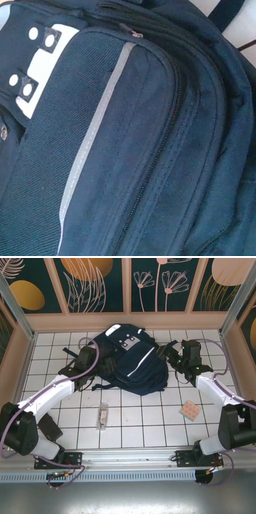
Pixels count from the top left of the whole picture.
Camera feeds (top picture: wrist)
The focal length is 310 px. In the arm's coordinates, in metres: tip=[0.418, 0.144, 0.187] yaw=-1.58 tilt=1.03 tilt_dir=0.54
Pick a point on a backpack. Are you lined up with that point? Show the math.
Backpack: at (116, 127)
Where the gripper would land if lowered vertically: (254, 226)
Gap right in the image ~ -0.073 m
Gap up in the image ~ 0.068 m
Image right, in the arm's axes = (cos(yaw), sin(yaw)) = (cos(-1.58), sin(-1.58)) = (-0.009, -1.000)
Image up, in the arm's axes = (-sin(yaw), cos(yaw)) = (1.000, -0.009)
Move = gap right * image right + gap up * image up = -0.073 * (-0.009, -1.000) + 0.068 * (1.000, -0.009) = (0.069, 0.072) m
Goal = tip + move = (0.418, 0.144) + (0.069, 0.072) = (0.487, 0.216) m
Length of the move = sqrt(0.069**2 + 0.072**2) = 0.100 m
Lined up (within 0.02 m)? 0.100 >= 0.02, so no
